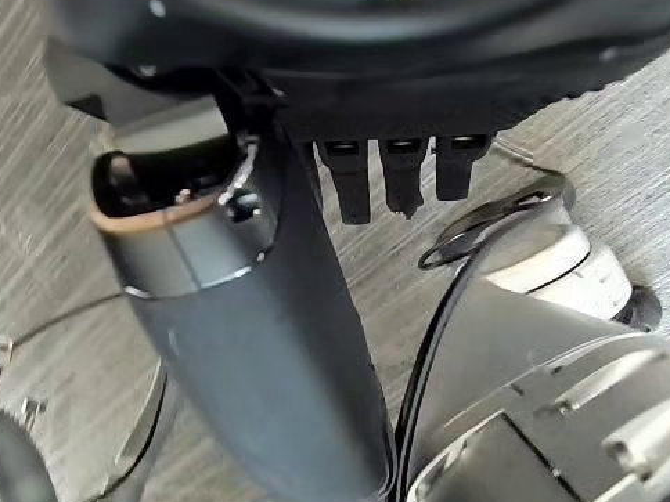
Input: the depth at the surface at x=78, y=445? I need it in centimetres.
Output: 99.2 cm
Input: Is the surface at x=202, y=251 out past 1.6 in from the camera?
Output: yes
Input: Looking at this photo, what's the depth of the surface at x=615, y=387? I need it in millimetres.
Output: 153 mm
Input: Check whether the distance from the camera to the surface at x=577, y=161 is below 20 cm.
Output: no
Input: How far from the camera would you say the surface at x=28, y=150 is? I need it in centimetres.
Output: 86.7 cm
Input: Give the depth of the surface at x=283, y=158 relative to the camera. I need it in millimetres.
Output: 66 mm
